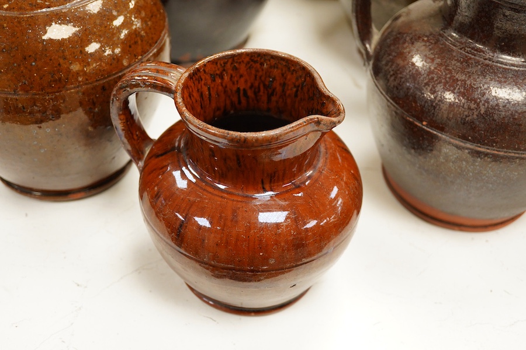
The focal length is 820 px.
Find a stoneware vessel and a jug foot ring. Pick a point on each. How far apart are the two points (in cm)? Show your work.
Stoneware vessel: at (245, 177), depth: about 55.0 cm
Jug foot ring: at (245, 310), depth: about 62.9 cm
Offset across the image: about 10.3 cm
Depth offset = 62.9 - 55.0 = 7.9 cm
Straight-line distance = sqrt(offset across the image^2 + depth offset^2) = sqrt(10.3^2 + 7.9^2) = 13.0 cm
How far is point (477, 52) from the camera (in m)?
0.631
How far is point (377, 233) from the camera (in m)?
0.713
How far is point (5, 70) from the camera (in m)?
0.603
